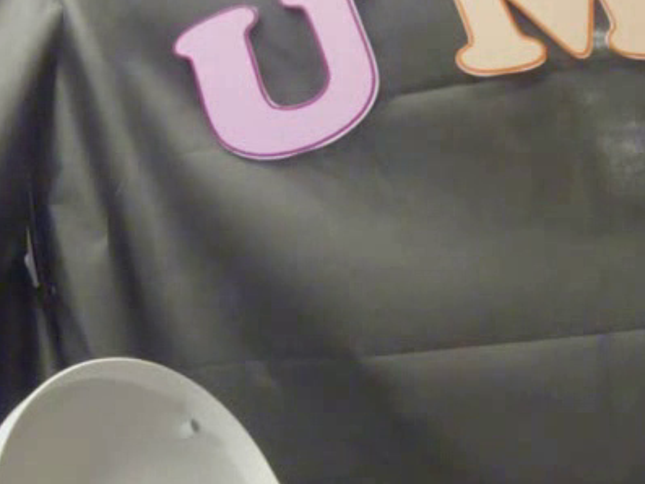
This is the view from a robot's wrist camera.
### Who's farther from the camera here, point (x=634, y=307) or point (x=125, y=327)?
point (x=125, y=327)

### Range to point (x=298, y=223)? I need it in millimeters. A rough figure will do.
752 millimetres

### Camera-wise, point (x=484, y=400) or point (x=85, y=142), which is closer?
point (x=484, y=400)

### Quick one: depth of point (x=377, y=229)? I need it in millimeters. A rough figure will do.
709 millimetres

### What distance is point (x=166, y=215) from the camera at? I need it in millimeters. A rough figure will do.
823 millimetres

